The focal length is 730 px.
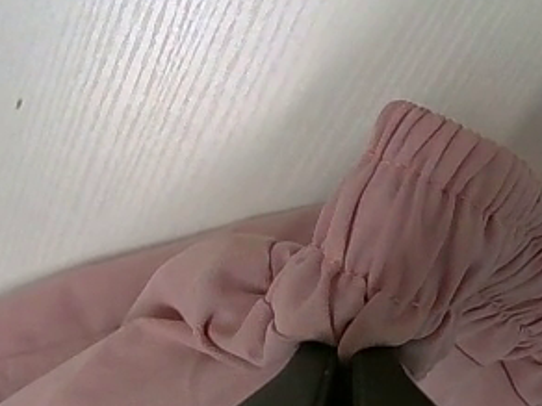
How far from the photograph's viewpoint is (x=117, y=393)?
0.819 ft

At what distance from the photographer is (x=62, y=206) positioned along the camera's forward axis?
1.029 feet

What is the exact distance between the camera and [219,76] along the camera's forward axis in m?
0.28

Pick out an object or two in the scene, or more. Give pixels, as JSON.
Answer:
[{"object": "gathered elastic waist", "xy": [511, 264]}]

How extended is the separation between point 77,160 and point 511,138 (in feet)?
0.56

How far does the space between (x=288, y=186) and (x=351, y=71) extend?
5.1 cm

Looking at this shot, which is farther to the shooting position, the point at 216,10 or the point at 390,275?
the point at 216,10

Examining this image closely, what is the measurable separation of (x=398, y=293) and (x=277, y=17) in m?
0.16

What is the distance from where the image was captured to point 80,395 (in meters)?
0.26

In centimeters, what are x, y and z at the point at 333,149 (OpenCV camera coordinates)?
(2.4, -2.0, 28.0)

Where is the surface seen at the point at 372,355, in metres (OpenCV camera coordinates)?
(0.017, 0.026, 0.121)

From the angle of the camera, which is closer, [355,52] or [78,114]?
[355,52]

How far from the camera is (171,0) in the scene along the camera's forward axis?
0.28m

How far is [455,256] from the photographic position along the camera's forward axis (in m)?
0.15

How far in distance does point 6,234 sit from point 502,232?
0.23 m

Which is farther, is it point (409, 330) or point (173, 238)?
point (173, 238)

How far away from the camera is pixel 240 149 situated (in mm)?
288

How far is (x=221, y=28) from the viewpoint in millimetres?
276
